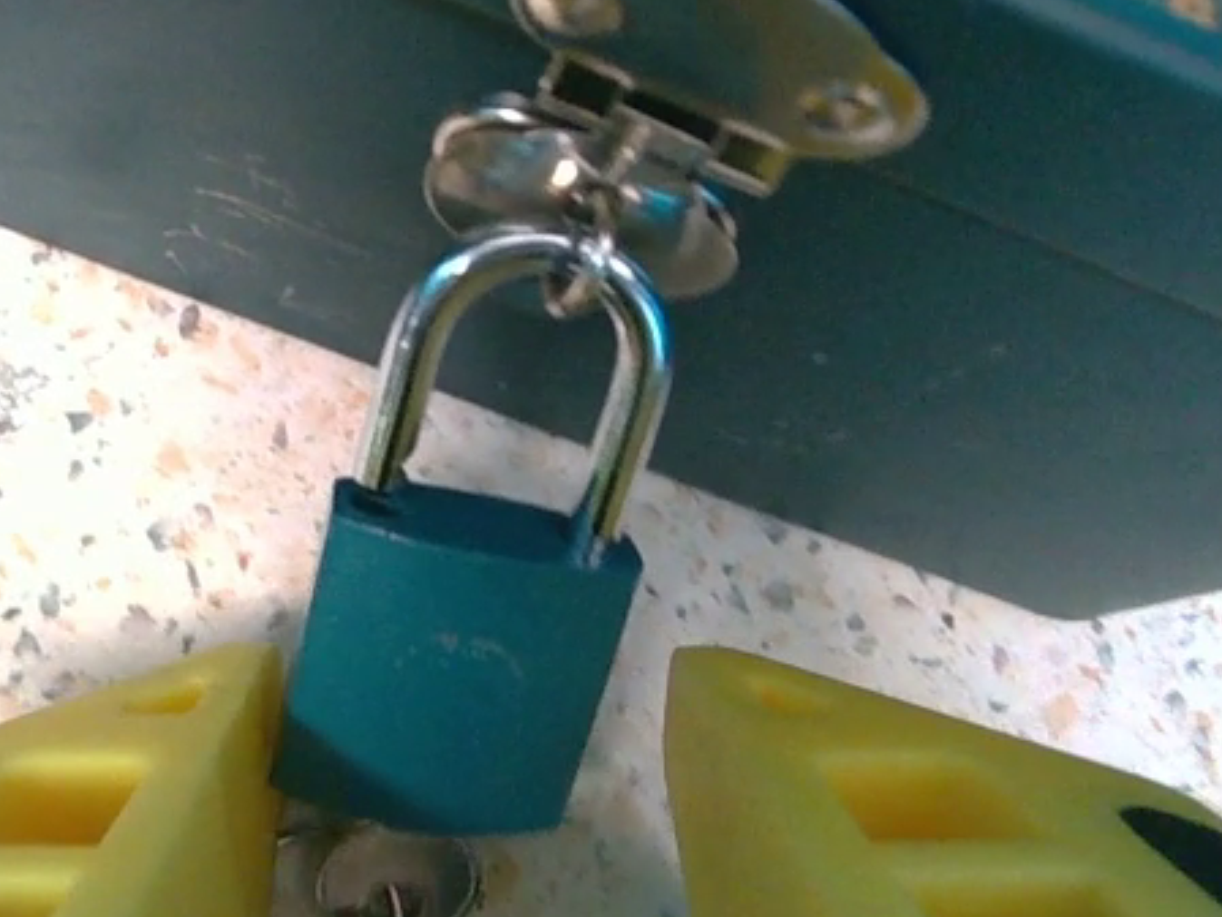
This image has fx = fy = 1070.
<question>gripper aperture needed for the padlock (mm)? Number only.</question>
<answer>25</answer>
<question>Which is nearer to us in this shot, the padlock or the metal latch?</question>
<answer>metal latch</answer>
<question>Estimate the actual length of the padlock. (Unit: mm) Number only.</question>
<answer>48</answer>
